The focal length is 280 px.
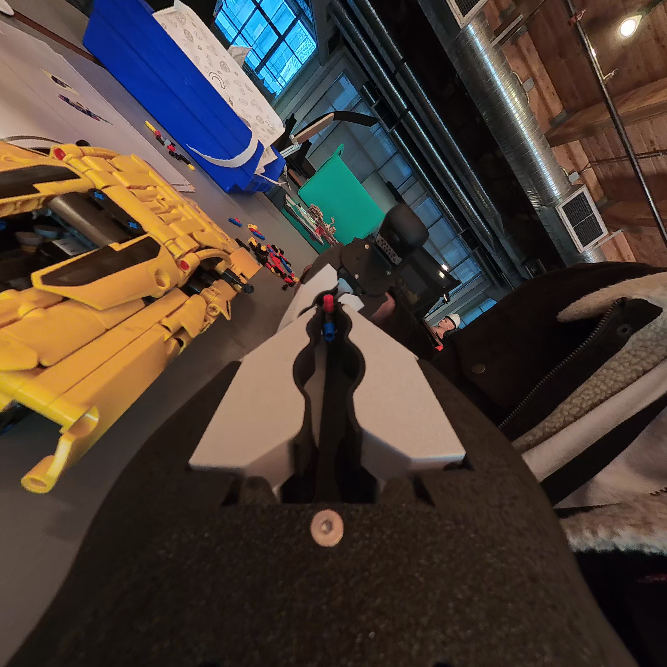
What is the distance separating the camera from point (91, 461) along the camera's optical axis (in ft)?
0.378

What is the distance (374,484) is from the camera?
8.78 inches

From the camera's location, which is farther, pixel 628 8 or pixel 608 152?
pixel 608 152

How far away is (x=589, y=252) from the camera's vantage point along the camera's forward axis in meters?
3.392

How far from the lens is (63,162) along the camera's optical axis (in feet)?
0.387

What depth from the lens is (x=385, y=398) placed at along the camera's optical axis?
8.1 cm

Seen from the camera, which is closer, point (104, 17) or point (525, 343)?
point (525, 343)

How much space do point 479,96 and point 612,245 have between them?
260.3 cm

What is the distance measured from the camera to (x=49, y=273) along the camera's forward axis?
0.091 meters

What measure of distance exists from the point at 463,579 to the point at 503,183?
5.880 m

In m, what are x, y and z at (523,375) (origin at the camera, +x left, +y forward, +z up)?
(-0.195, 0.288, -0.043)

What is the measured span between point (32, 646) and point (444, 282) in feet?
4.782

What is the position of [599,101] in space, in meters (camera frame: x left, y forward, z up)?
(-2.755, 2.895, 2.399)

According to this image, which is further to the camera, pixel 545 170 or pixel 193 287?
pixel 545 170

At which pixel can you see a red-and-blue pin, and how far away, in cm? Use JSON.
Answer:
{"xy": [327, 313], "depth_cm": 13.9}

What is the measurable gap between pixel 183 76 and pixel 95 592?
0.587m

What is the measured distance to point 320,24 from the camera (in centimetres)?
497.0

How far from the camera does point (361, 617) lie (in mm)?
40
